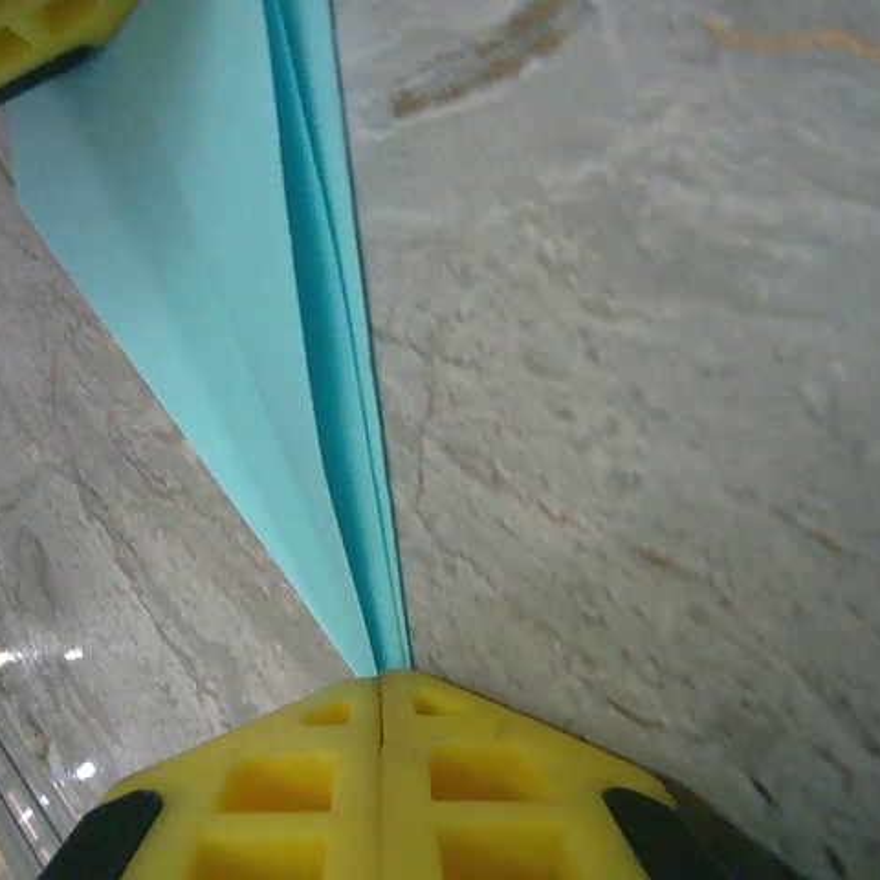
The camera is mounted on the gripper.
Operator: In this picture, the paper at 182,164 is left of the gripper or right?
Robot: left
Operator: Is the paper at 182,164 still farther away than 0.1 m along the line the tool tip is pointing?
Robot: nope
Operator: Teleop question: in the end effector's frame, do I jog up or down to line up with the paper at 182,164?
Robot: up
